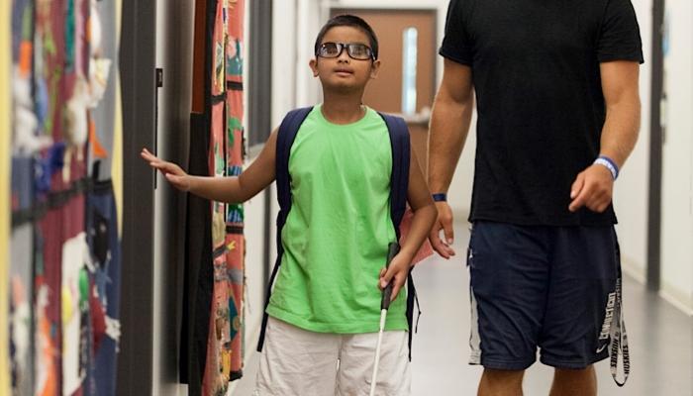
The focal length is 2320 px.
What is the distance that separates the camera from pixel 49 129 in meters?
3.16

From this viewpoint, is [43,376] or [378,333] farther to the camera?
[378,333]

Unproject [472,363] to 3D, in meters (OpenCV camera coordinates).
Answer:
(0.31, 0.40, 5.63)

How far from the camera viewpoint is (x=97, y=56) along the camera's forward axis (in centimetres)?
369

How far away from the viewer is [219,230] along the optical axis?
6513 mm

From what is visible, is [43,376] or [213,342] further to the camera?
[213,342]

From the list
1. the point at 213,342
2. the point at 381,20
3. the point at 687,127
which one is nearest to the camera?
the point at 213,342

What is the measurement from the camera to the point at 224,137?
6569 millimetres

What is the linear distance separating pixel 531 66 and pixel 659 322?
6.87m

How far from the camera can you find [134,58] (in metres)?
4.82

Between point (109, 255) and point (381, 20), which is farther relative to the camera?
point (381, 20)

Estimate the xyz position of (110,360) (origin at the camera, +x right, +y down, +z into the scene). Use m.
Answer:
(-0.40, 0.28, 3.95)

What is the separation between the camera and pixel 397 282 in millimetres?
4948

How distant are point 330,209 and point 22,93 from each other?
211 cm

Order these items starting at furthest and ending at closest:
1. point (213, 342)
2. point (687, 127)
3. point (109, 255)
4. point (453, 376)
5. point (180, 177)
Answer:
1. point (687, 127)
2. point (453, 376)
3. point (213, 342)
4. point (180, 177)
5. point (109, 255)

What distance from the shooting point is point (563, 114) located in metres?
5.34

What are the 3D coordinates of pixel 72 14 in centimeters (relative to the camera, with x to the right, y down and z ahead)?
(-40, -27, 340)

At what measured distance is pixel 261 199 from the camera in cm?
1083

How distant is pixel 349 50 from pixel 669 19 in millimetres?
9375

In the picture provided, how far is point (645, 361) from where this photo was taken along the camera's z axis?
32.4 feet

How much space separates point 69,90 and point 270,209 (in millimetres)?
8698

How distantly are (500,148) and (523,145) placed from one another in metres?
0.08

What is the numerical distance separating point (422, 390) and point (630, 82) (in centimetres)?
367
